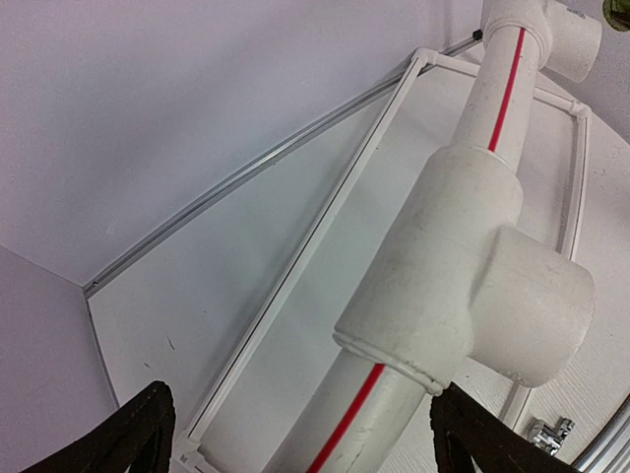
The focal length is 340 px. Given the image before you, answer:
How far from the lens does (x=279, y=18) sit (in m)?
0.443

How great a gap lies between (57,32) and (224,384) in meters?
0.526

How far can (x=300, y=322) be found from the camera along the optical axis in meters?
0.472

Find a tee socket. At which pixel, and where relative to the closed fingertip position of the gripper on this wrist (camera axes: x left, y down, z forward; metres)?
[532, 310], offset (-0.051, -0.034, -0.030)

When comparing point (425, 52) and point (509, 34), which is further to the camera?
point (425, 52)

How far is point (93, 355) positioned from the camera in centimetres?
51.0

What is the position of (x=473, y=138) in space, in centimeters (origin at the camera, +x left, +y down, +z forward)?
(-5.1, -2.8, 9.1)

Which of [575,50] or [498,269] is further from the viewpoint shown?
[575,50]

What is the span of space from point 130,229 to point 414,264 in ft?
2.058

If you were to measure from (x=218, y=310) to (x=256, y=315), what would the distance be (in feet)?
0.221

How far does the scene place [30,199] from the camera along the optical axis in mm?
412

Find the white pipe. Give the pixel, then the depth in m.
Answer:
[394,394], 0.068 m

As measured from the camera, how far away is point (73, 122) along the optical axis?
0.383m

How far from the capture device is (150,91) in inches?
16.67

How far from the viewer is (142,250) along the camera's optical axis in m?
0.598

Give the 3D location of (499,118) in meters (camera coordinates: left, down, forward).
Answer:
(-0.063, -0.036, 0.093)

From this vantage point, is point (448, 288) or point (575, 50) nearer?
point (448, 288)

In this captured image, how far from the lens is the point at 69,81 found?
13.34 inches

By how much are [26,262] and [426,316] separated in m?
0.680
